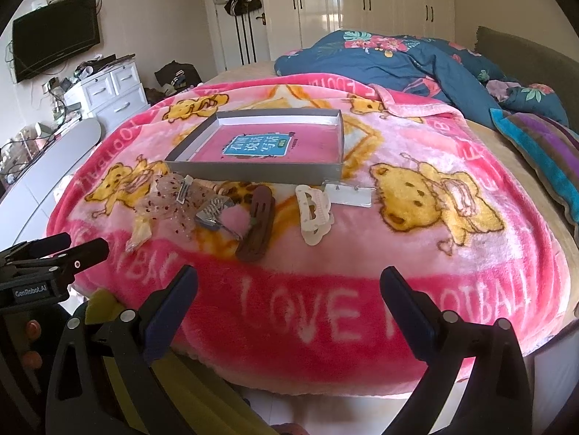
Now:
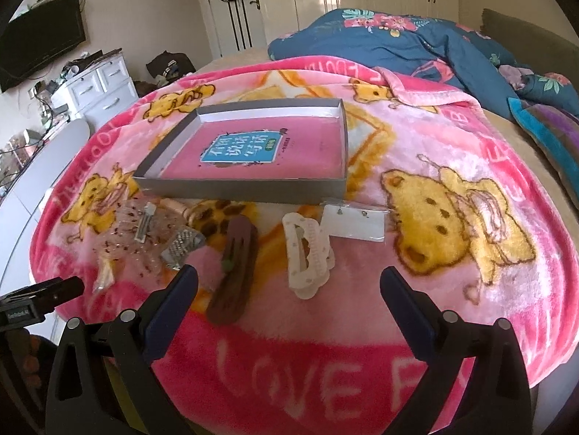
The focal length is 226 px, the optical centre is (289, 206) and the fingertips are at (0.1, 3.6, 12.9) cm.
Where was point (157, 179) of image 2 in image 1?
[189, 162]
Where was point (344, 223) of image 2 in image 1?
[341, 195]
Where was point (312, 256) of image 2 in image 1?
[318, 211]
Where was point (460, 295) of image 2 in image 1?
[434, 247]
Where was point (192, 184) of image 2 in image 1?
[219, 167]
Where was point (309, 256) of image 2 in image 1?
[316, 212]
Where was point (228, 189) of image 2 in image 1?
[251, 171]
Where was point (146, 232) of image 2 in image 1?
[185, 197]
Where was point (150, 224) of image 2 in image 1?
[188, 191]
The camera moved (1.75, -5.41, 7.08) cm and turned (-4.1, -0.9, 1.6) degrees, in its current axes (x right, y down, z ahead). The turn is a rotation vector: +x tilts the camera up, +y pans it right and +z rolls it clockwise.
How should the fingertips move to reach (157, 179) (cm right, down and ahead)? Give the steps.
Same point in image 1: (189, 162)
Lens distortion: too large to triangulate
Depth by eye ≈ 26.6 cm
Right of the camera ≈ -17.7 cm
Down from the camera ≈ -3.6 cm
Offset = (right, down, depth) - fingertips = (-17.7, -3.6, 26.6) - (0.1, 3.6, 12.9) = (-17.8, -7.2, 13.7) cm
If I closed now, would that point be between the fingertips? no
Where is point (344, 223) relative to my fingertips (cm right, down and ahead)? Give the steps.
Same point in image 1: (341, 195)
Lens distortion: small
Corrected for the turn = (341, 195) rotated by (4.1, 0.9, -1.6) degrees = (345, 177)
Parallax in y = 177 - 223 = -46 px
Pixels from centre = 177 - 206 = -29 px
Depth = (focal length × move down - pixels from centre × move ahead) / parallax = (226 × (-5.41) - (-29) × 7.08) / (-46) = (-1222.66 - (-205.32)) / (-46) = -1017.34 / (-46) = 22.1 cm
Right of the camera ≈ 5.5 cm
Down from the camera ≈ 1.8 cm
Offset = (right, down, depth) - fingertips = (5.5, 1.8, 22.1) - (0.1, 3.6, 12.9) = (5.4, -1.8, 9.2) cm
If I closed now, would that point be between the fingertips? no
